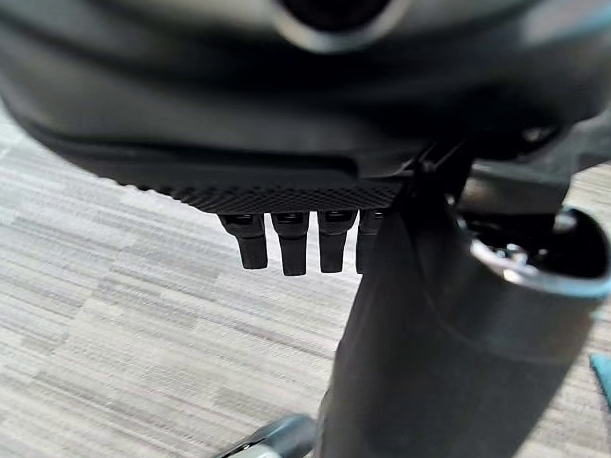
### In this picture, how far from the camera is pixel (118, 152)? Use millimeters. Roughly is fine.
Around 60 mm

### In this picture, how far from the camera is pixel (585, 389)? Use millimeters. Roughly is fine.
Around 532 mm

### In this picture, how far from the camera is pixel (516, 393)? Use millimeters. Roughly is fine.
Around 60 mm

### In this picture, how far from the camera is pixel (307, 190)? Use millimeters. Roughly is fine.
Around 77 mm

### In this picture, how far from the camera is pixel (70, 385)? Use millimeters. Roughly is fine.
Around 584 mm

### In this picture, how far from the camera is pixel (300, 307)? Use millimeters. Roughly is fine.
Around 622 mm

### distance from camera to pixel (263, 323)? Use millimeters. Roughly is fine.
Around 612 mm

